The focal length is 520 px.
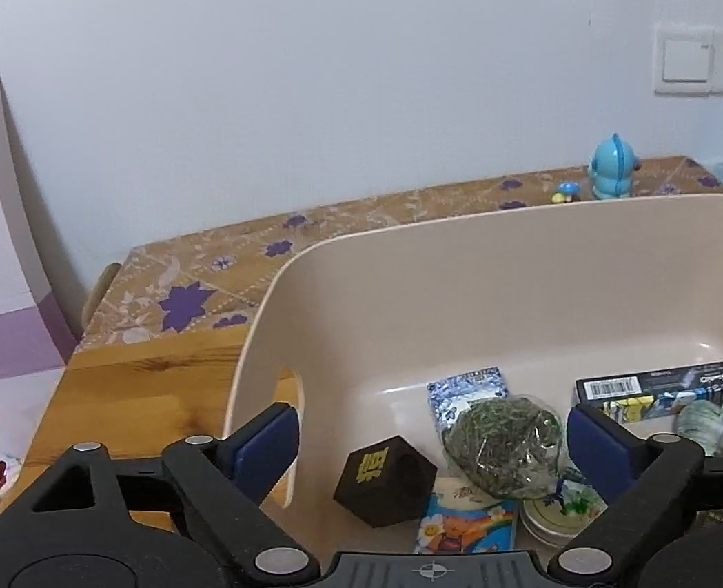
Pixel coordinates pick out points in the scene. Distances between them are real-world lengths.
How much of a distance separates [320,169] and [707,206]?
41.7 cm

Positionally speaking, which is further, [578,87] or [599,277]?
[578,87]

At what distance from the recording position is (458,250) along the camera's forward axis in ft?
0.940

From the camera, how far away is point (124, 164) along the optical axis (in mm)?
558

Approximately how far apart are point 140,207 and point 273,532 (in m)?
0.599

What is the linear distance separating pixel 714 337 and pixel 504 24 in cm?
38.2

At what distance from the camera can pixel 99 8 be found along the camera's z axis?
17.62 inches

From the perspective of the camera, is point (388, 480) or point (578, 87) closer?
point (388, 480)

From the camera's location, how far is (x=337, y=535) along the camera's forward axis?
10.05 inches

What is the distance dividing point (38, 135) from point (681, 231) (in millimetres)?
671

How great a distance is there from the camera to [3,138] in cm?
49.5

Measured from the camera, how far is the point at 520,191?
542 mm

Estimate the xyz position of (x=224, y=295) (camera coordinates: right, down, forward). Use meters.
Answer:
(-0.132, 0.001, 0.483)

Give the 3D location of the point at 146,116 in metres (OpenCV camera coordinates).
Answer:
(-0.250, -0.198, 0.526)

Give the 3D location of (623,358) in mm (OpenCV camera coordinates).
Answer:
(174, 44, 310)

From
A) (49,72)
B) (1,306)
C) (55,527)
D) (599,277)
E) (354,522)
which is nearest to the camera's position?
(55,527)

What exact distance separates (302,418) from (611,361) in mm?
203

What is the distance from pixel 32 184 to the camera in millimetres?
560

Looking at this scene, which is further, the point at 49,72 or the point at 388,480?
the point at 49,72

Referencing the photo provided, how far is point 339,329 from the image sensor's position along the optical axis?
12.16 inches

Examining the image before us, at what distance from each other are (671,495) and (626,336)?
0.273 meters

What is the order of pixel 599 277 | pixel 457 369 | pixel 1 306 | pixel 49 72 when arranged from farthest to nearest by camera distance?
pixel 1 306
pixel 49 72
pixel 457 369
pixel 599 277

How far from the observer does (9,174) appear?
507 mm
